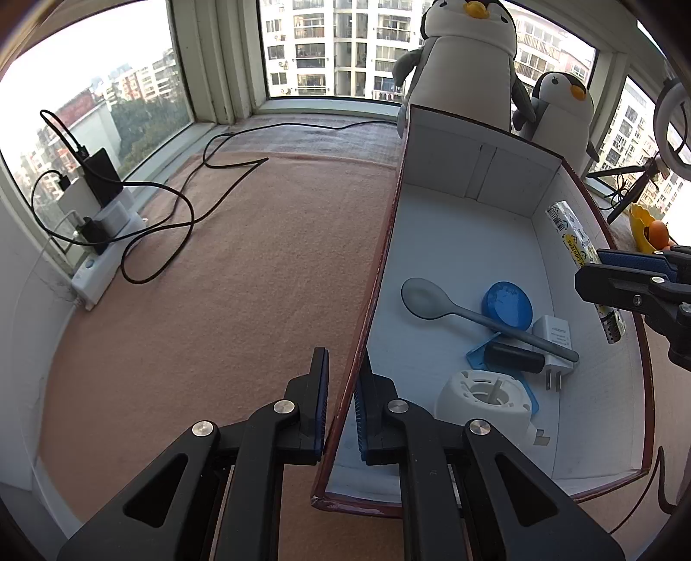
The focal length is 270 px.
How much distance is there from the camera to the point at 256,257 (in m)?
0.23

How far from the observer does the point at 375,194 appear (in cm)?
28.5

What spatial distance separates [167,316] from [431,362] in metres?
0.22

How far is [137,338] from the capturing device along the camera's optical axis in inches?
7.37

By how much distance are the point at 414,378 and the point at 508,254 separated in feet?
0.56

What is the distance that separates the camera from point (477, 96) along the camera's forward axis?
0.25 m

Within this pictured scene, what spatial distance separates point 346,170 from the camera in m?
0.31

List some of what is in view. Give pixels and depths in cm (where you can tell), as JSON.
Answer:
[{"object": "black cylinder", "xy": [514, 358], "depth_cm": 16.2}, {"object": "grey spoon", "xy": [436, 298], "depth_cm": 20.7}, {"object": "yellow bowl", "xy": [639, 226]}, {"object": "blue lid", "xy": [508, 304], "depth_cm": 18.9}, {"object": "white plug", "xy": [553, 337], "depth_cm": 16.4}, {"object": "tan mat", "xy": [225, 302], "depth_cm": 20.9}]

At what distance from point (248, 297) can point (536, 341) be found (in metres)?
0.24

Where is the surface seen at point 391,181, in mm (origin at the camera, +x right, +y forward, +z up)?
(61, 300, 127)

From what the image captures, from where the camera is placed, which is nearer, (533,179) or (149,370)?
(149,370)

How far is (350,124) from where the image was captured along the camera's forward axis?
0.40 m

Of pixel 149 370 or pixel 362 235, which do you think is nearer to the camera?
pixel 149 370

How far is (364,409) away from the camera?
0.08 m

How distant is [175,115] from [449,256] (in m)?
0.51

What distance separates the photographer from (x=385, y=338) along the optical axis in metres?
0.19

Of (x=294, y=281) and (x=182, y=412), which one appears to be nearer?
(x=182, y=412)

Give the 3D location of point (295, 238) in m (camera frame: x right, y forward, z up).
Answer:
(-0.043, 0.248, 0.046)
